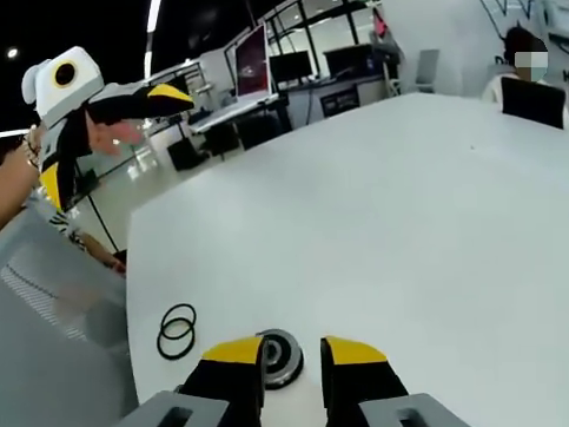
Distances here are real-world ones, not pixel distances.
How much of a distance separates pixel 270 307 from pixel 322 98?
205.9 centimetres

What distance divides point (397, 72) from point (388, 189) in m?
2.31

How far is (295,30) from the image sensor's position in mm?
3330

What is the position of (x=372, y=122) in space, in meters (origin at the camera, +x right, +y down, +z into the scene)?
(0.235, -0.246, 0.605)

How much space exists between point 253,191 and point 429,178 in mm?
277

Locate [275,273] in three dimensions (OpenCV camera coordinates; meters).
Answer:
(-0.009, 0.059, 0.240)

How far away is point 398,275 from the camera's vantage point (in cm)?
19.5

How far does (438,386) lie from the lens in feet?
0.35

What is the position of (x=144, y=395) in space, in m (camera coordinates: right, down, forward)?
(-0.121, 0.154, 0.144)

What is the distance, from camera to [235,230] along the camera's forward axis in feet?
1.07

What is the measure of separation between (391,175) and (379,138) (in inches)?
7.25

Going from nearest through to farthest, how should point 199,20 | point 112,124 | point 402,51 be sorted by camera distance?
point 112,124
point 402,51
point 199,20

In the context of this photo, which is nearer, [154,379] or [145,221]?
[154,379]

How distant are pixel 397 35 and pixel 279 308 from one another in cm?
253.9

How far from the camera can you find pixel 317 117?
202.7 centimetres

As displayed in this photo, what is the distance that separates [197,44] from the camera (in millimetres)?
3945

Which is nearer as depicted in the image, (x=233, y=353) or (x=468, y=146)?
(x=233, y=353)

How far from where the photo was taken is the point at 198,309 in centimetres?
22.2

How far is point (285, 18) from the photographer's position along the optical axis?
331.4cm

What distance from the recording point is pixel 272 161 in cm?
52.3

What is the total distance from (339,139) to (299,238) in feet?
1.12

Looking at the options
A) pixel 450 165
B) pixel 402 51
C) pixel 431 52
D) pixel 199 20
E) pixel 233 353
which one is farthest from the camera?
pixel 199 20

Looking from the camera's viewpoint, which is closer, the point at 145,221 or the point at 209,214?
the point at 209,214
